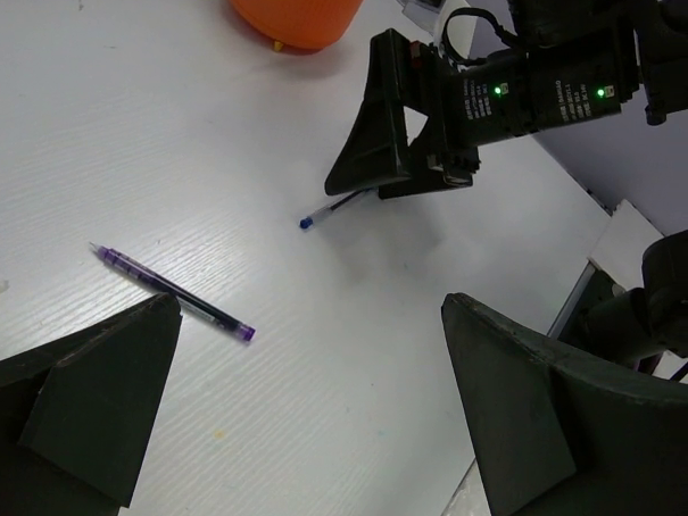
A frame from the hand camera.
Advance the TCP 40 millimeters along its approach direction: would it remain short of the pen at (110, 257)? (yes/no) Yes.
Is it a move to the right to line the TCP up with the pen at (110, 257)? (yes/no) No.
